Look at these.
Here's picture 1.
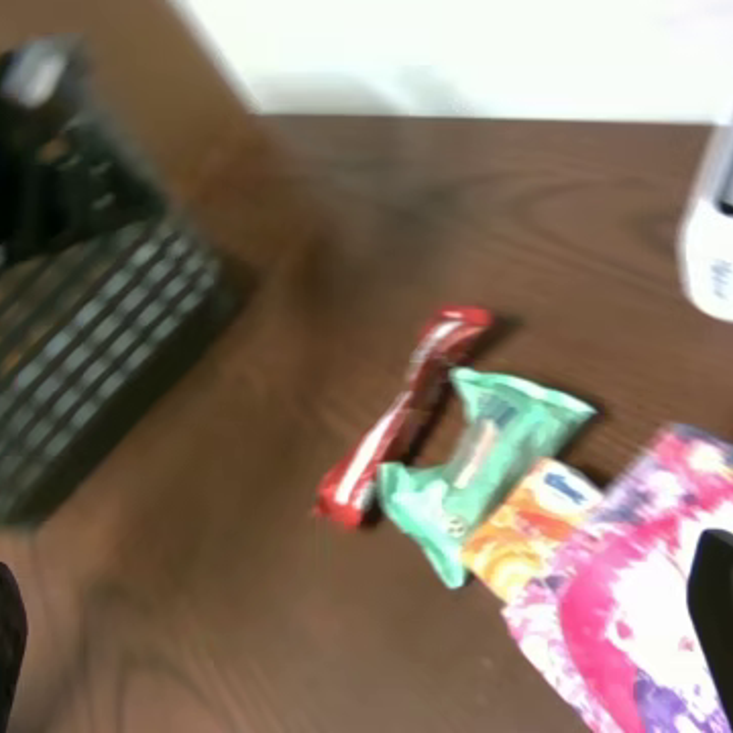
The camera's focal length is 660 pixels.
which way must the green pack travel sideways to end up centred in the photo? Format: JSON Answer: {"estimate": "left"}
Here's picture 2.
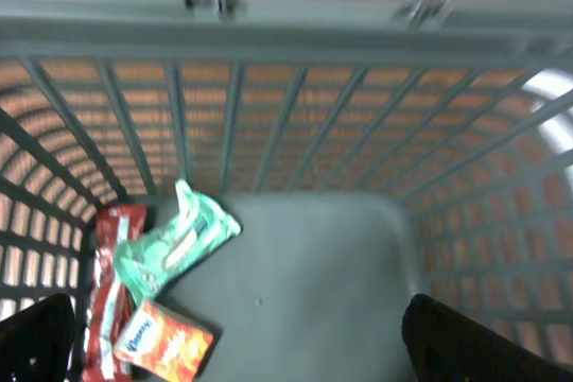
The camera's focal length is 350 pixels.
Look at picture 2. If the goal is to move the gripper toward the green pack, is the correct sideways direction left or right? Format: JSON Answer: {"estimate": "left"}
